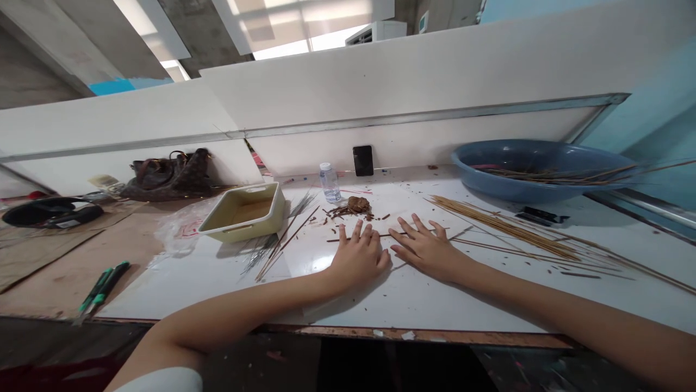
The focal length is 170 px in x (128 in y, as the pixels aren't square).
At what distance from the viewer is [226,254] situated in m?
0.46

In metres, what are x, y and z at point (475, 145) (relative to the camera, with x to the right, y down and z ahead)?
(0.481, -0.245, 0.617)

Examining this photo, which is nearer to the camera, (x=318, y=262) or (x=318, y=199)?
(x=318, y=262)

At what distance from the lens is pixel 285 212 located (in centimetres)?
58.5

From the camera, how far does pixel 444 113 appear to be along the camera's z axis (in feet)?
1.82

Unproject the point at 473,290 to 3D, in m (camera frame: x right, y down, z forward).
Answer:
(0.222, 0.216, 0.288)

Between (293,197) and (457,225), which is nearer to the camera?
(457,225)

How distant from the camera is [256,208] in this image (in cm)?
58.8

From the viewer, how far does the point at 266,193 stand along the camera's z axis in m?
0.61

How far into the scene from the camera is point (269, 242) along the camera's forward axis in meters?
0.47

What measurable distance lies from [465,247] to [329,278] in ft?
1.05

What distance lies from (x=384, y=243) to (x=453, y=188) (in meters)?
0.39

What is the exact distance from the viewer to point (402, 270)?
1.154 feet

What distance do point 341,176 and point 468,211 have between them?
50.4cm

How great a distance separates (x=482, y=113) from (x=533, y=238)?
51.0 cm

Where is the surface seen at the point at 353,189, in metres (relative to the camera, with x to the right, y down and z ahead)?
(0.035, -0.036, 0.663)

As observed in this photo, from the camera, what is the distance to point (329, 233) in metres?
0.46

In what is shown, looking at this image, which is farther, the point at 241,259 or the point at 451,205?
the point at 451,205

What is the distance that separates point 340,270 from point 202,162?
2.716 ft

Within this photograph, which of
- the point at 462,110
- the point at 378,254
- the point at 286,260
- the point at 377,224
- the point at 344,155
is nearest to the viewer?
the point at 378,254

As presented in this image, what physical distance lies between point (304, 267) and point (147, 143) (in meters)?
0.97

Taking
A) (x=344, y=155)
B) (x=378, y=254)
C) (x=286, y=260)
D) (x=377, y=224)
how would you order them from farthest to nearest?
1. (x=344, y=155)
2. (x=377, y=224)
3. (x=286, y=260)
4. (x=378, y=254)

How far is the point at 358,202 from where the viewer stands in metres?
0.52
